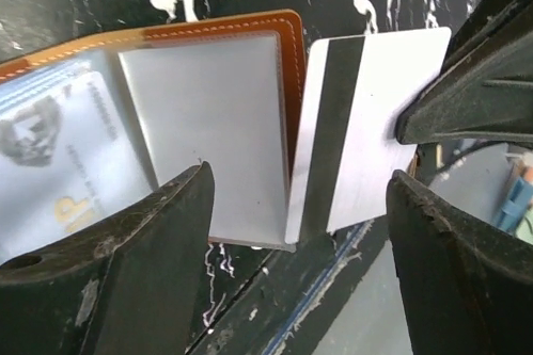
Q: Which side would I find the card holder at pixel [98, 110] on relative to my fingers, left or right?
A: Left.
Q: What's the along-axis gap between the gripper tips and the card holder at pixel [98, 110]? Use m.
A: 0.027 metres.
